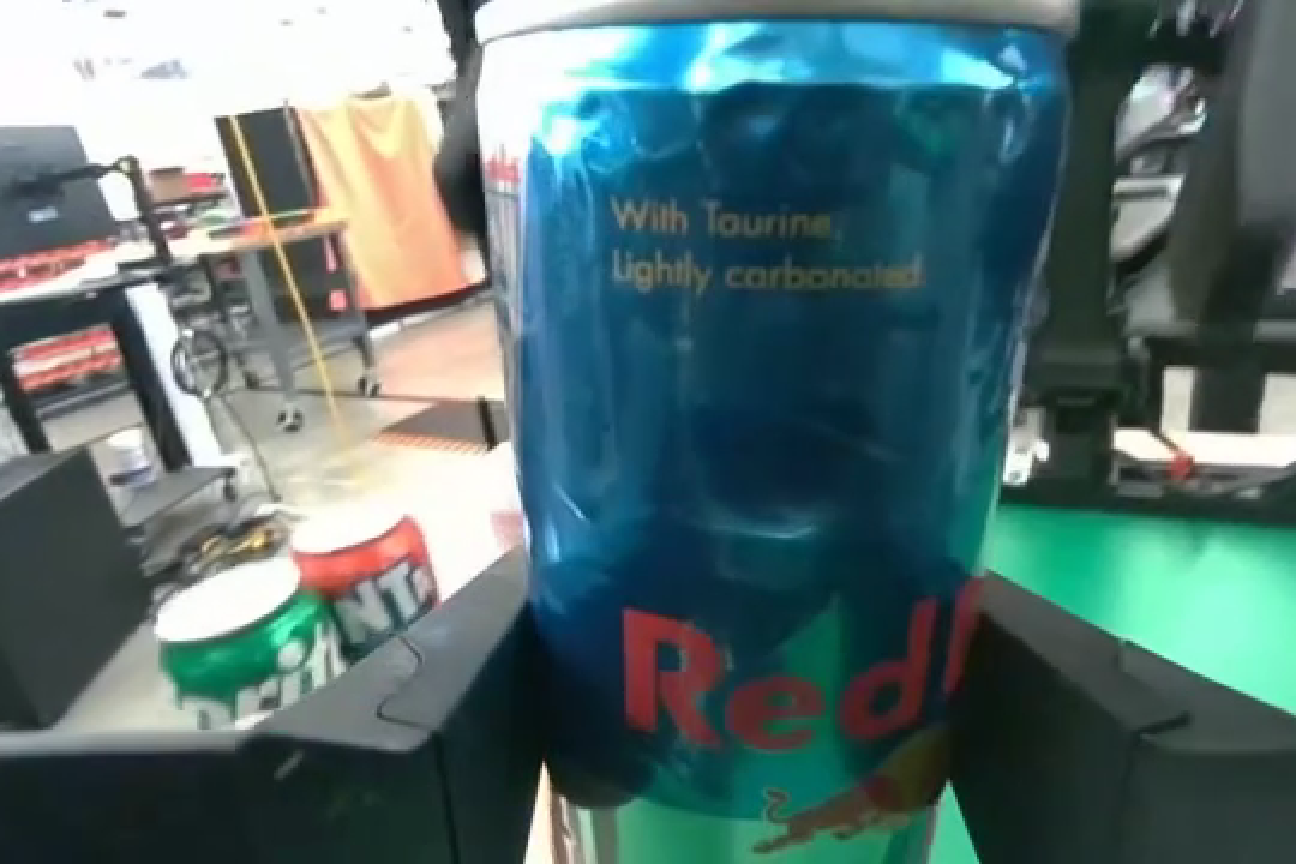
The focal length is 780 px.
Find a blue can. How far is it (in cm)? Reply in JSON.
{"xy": [771, 166], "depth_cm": 5.2}
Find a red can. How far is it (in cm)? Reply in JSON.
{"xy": [356, 548], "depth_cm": 36.5}
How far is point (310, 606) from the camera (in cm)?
33.5
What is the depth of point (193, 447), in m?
3.21
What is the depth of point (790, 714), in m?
0.07
